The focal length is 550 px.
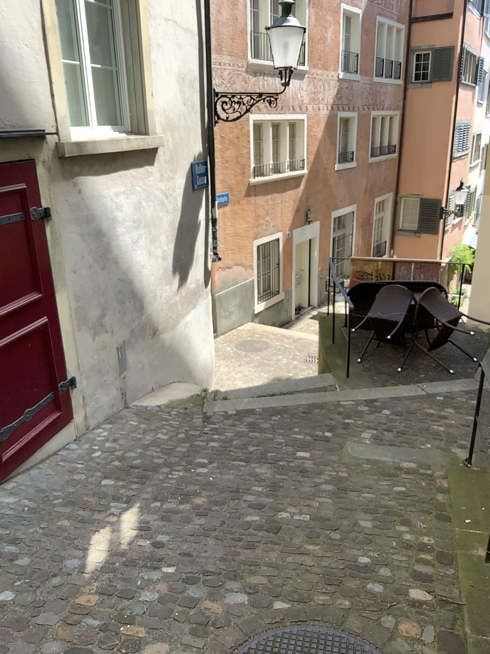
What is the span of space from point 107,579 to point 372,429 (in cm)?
279

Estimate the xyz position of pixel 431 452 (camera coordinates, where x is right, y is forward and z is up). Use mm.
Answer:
(1428, 4215, -979)

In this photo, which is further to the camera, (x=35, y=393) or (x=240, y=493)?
(x=35, y=393)

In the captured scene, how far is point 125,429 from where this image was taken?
455 cm

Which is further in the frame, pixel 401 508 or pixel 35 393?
pixel 35 393

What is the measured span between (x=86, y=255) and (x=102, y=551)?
2245 mm

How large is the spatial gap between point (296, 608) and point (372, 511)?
1027 millimetres

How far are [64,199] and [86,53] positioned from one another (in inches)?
55.2

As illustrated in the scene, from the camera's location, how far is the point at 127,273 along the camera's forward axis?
4.82 meters

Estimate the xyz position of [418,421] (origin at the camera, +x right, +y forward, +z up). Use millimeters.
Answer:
(1564, 4957, -873)

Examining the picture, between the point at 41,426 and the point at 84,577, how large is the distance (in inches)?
57.9

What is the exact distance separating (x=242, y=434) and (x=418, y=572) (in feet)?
6.98

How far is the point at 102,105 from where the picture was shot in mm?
4559

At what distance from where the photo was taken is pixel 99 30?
4500 mm

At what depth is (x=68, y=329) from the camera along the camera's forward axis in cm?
400

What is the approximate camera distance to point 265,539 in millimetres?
2949

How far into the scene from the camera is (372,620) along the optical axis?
7.64 ft

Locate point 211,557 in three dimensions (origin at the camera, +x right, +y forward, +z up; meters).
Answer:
(-0.17, 2.78, -1.18)

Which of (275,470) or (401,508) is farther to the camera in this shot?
(275,470)

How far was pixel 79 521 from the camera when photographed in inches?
123

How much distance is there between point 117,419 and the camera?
4.75m
